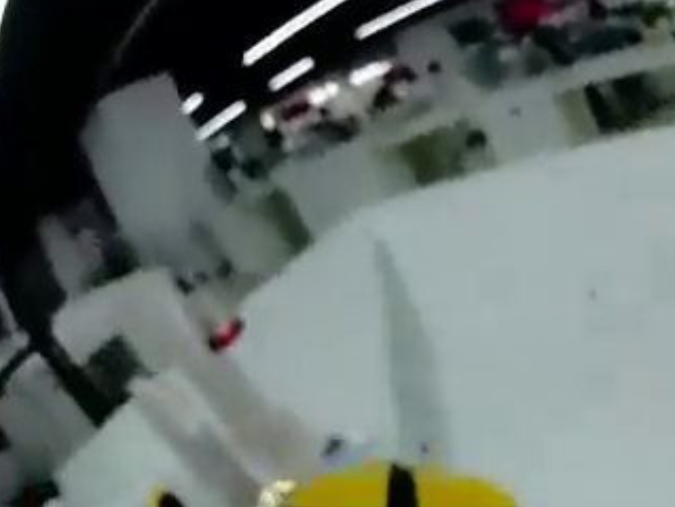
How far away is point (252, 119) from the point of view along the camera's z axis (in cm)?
512.5

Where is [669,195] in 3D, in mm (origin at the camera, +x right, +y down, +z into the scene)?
(452, -86, 492)

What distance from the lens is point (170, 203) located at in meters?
4.381

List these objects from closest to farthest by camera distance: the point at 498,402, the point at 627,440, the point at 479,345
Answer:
the point at 627,440, the point at 498,402, the point at 479,345

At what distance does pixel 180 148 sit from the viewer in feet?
14.983

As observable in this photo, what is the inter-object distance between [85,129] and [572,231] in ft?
14.946

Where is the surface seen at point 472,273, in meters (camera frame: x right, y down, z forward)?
(0.181, 0.027, 0.584)

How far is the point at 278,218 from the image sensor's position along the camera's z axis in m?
4.030

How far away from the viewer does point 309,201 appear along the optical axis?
3092 mm

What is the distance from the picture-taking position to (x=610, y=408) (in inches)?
10.73

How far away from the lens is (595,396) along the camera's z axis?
0.956 feet

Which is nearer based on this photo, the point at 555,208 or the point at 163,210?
the point at 555,208

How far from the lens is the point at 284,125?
5087mm

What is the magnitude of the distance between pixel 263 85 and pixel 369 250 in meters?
4.638

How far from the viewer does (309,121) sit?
500.6cm

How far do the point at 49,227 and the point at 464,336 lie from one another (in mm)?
5163

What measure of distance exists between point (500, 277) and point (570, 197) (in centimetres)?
24.0

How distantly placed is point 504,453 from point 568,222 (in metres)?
0.403

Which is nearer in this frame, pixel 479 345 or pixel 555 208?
pixel 479 345

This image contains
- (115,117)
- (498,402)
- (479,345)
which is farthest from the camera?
(115,117)

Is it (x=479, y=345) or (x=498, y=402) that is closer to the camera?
(x=498, y=402)

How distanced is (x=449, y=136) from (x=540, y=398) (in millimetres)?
2232

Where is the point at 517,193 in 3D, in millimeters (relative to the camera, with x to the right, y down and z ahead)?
(333, -116, 787)
